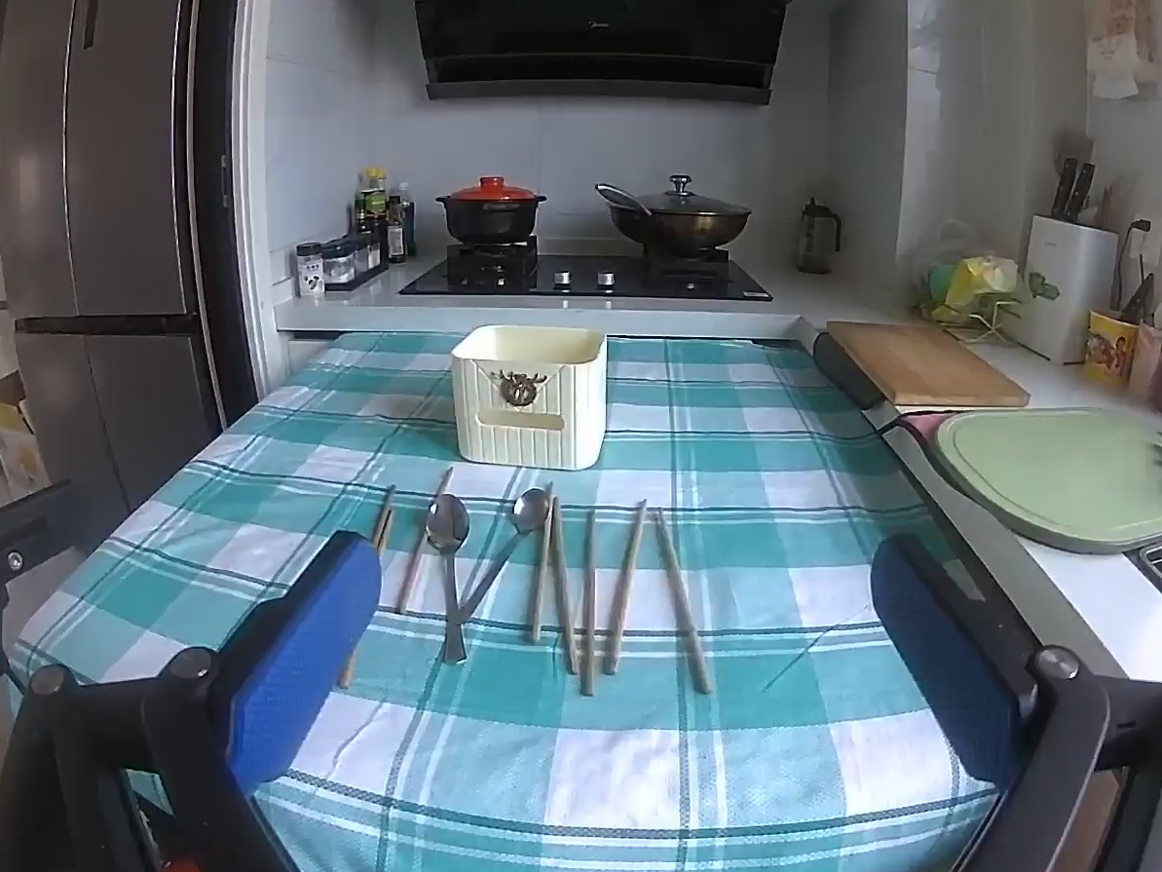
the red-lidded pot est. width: 20.6 centimeters
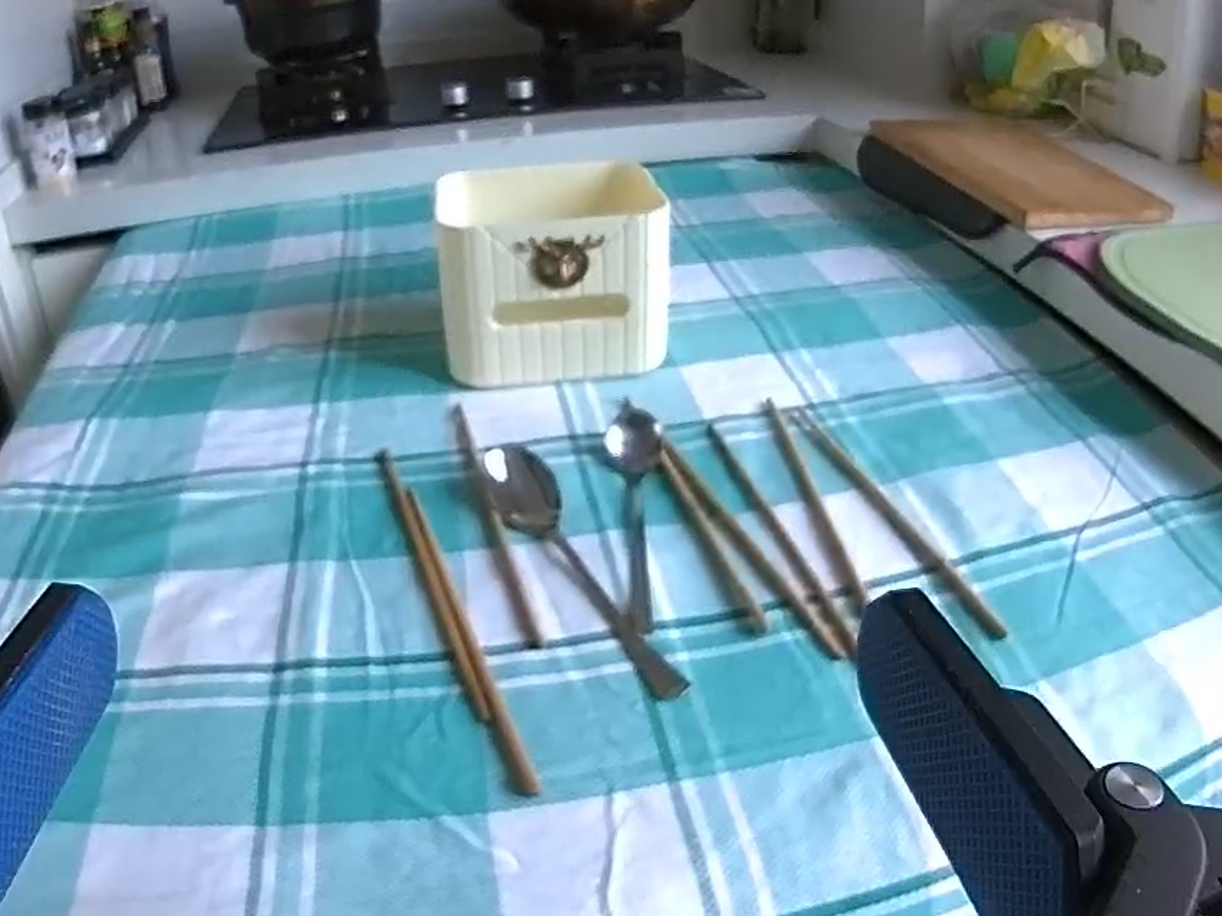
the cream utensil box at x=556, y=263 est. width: 16.1 centimeters
